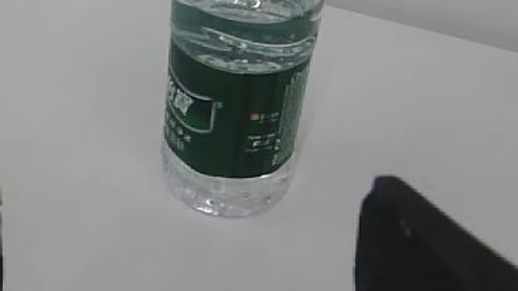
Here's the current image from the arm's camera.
Horizontally speaking, is the bottle at (245, 30) right of the tool tip? yes
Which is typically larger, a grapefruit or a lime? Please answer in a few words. A grapefruit
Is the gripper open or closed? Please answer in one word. Open
Depth reading at the bottle at (245, 30)? A rough figure will do. Say it as you would aloud. ten inches
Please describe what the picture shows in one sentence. A clear bottle of liquid with a dark green label stands on a plain white surface, with a dark, blurry object at the lower right.
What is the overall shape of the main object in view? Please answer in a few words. Roughly cylindrical
